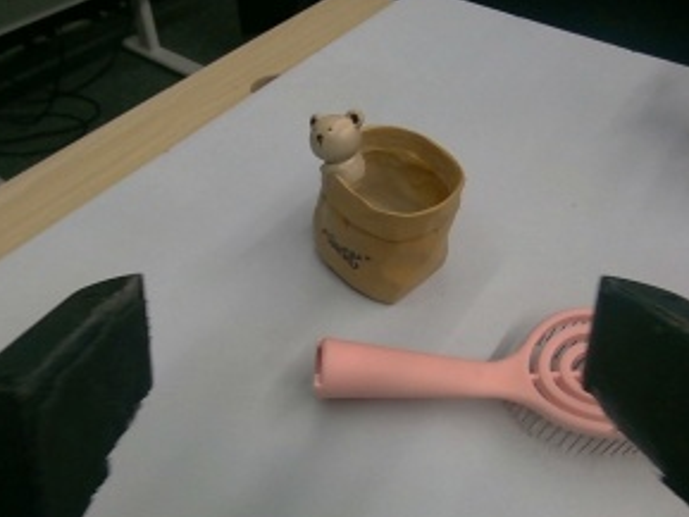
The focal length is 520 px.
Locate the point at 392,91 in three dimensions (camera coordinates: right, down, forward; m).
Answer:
(0.043, -0.153, 0.479)

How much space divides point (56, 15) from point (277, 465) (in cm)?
216.3

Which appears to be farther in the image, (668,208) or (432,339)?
(668,208)

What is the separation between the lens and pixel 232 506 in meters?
0.242

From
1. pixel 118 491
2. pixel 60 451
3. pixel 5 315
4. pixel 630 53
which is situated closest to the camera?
pixel 60 451

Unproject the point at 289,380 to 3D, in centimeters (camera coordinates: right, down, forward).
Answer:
(-3.1, 6.8, 28.6)

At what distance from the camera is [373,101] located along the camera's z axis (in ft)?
1.539

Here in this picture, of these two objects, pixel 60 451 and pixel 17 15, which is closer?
pixel 60 451

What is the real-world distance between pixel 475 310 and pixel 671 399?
0.250 m

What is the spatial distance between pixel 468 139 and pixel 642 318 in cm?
37.7

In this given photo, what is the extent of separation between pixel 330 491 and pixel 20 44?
2144 mm

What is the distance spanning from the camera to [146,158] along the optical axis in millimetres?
438

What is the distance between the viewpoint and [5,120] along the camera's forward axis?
1.578m

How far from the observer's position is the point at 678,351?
0.073m

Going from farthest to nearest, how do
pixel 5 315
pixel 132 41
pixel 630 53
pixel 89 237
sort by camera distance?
pixel 132 41 > pixel 630 53 > pixel 89 237 > pixel 5 315

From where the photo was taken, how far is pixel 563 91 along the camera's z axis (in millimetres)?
487

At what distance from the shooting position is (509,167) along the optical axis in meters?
0.414

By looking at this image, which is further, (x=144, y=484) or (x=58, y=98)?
(x=58, y=98)

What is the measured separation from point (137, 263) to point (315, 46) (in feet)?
1.140

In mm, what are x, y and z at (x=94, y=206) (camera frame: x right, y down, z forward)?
(-182, -38, 367)

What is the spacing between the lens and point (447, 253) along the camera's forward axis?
12.67 inches

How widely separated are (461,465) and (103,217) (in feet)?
0.931

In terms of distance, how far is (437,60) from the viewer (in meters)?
0.518
